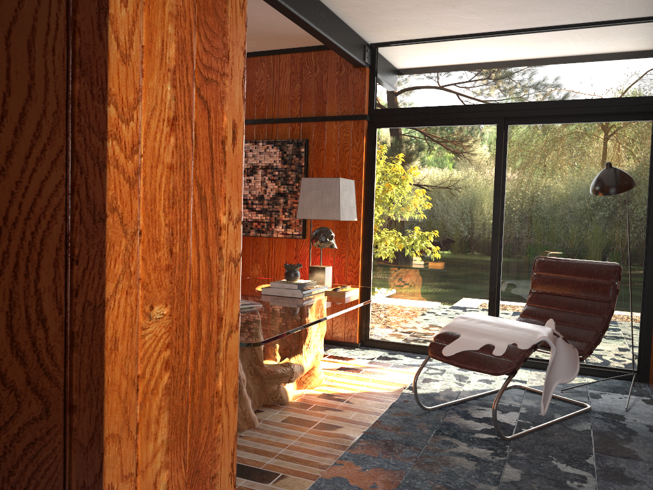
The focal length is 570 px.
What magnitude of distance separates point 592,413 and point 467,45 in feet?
9.30

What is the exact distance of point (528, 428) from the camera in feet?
10.1

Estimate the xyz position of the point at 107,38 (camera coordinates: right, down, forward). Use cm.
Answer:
(-28, -26, 72)

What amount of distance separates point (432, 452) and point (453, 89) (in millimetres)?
2913

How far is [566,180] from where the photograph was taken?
14.0ft

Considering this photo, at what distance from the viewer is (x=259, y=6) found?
398 centimetres

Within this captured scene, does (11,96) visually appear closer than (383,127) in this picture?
Yes

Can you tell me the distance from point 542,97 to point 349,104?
5.02ft

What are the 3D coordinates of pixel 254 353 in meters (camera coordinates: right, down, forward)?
(-0.38, 0.57, 3.00)

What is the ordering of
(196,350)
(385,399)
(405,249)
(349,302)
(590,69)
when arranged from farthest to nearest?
(405,249), (590,69), (385,399), (349,302), (196,350)

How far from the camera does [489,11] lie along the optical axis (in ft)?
12.9

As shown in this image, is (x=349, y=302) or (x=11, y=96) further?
(x=349, y=302)

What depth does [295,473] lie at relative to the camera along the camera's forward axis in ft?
8.04

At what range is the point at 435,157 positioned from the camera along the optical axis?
4591 millimetres

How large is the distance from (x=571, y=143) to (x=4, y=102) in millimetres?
4274

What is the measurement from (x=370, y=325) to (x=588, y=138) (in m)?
2.25

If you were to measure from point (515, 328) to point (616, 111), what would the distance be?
200 centimetres

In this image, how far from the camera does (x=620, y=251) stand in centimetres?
412

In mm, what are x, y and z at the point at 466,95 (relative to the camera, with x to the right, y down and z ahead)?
(1108, -1184, 4477)

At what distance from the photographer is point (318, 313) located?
110 inches

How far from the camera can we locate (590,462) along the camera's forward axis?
266 centimetres

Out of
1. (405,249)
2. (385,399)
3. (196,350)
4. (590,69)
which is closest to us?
(196,350)

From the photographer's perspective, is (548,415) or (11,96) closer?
(11,96)
